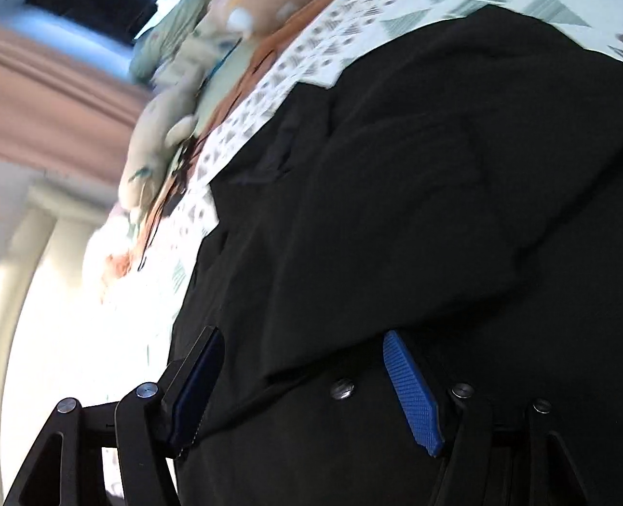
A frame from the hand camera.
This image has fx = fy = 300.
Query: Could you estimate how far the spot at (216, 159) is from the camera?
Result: Approximately 0.494 m
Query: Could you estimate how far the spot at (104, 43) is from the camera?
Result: Approximately 1.200 m
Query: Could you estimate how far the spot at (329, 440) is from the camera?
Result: Approximately 0.150 m
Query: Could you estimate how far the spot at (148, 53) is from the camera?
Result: Approximately 1.063 m
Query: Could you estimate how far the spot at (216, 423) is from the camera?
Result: Approximately 0.220 m
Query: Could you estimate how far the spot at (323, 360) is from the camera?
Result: Approximately 0.177 m
